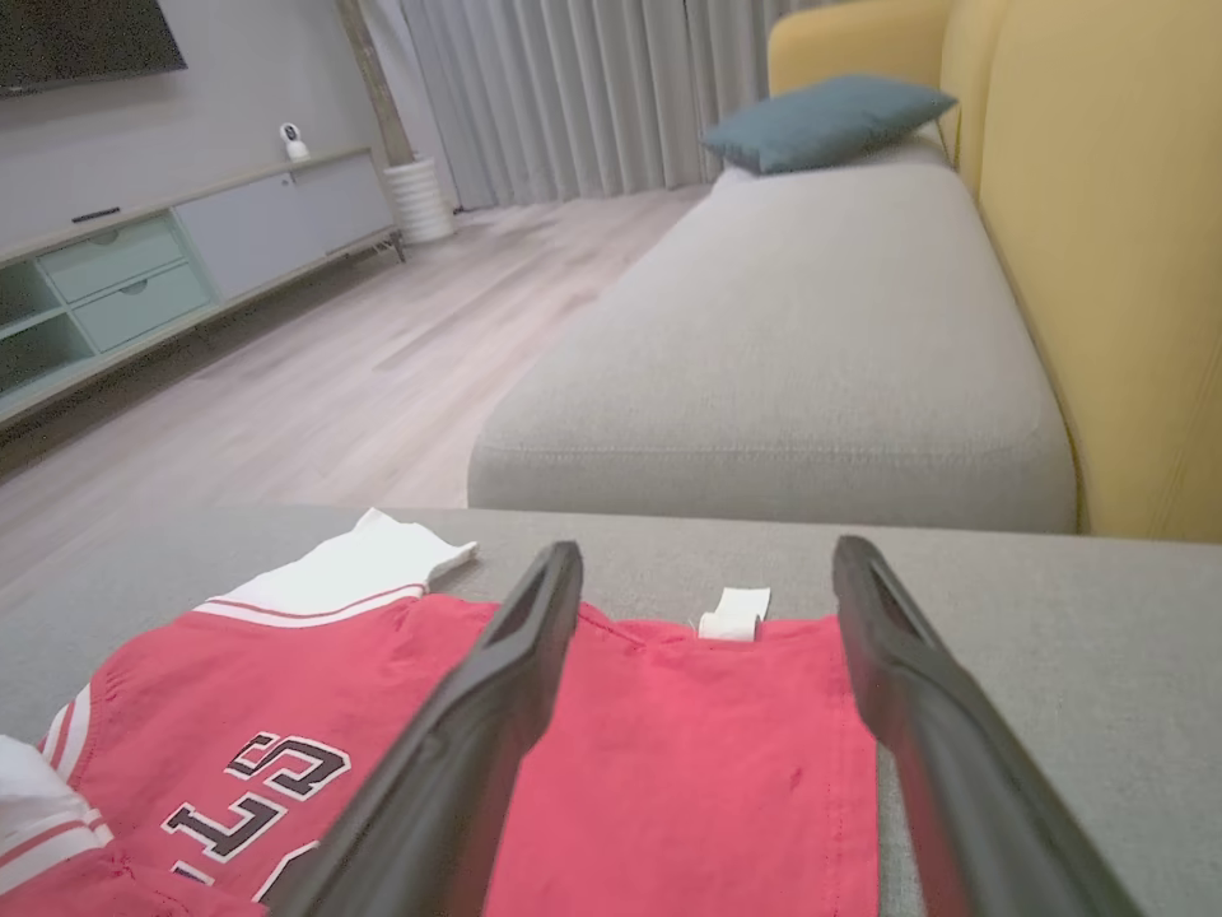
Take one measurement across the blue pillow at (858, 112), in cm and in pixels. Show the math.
Physical size ≈ 49.7 cm
Endpoints: (723, 158), (932, 88)
Apparent size = √((932 − 723)² + (158 − 88)²) = 220 px
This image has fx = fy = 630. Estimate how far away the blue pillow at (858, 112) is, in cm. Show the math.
Depth = focal length × physical size ÷ apparent size = 630 × 49.7 ÷ 220 = 142.3 cm
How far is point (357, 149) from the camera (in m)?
2.603
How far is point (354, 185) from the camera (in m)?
2.616
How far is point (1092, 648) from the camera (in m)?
0.269
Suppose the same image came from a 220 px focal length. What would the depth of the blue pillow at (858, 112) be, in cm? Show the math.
Depth = focal length × physical size ÷ apparent size = 220 × 49.7 ÷ 220 = 49.7 cm
